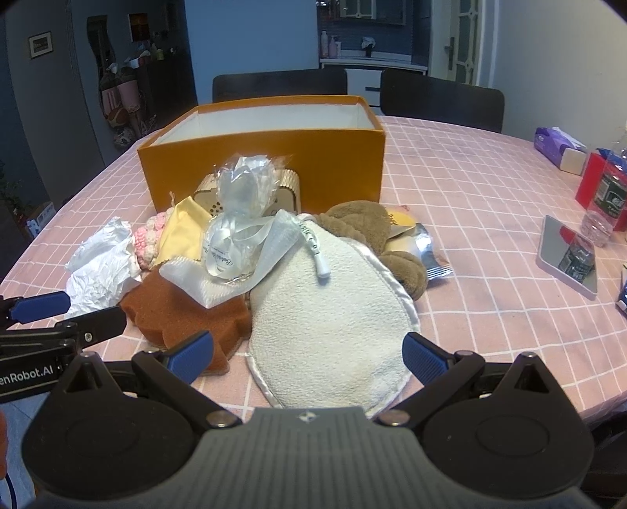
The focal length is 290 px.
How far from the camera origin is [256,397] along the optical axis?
0.200 meters

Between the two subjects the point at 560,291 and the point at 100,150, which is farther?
the point at 100,150

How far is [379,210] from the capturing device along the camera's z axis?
254 millimetres

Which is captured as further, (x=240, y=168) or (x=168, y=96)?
(x=168, y=96)

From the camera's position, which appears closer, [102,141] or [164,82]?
[102,141]

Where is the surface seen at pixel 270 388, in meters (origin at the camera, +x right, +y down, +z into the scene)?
(-0.028, 0.086, 0.192)

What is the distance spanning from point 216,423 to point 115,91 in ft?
10.521

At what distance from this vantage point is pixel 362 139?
277mm

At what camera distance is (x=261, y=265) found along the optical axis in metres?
0.208

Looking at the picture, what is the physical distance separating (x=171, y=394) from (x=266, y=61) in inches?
81.89

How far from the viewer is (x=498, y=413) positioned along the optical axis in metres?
0.051

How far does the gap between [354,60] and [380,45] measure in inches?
22.08

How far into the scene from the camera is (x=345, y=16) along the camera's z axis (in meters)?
1.688

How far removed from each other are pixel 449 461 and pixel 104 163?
3008 millimetres

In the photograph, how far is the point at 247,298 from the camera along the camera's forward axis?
230 mm

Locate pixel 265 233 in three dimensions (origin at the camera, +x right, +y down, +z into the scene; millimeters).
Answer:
(-35, -25, 228)

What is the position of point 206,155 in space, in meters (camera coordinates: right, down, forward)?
(-0.113, -0.121, 0.291)

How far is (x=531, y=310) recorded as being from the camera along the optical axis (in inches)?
9.43

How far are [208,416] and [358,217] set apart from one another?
21.7 centimetres

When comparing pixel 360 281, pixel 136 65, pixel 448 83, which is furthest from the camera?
pixel 136 65

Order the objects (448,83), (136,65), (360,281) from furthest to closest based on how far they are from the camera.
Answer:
(136,65), (448,83), (360,281)

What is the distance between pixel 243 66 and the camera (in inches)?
63.53

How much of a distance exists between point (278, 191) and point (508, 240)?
294mm
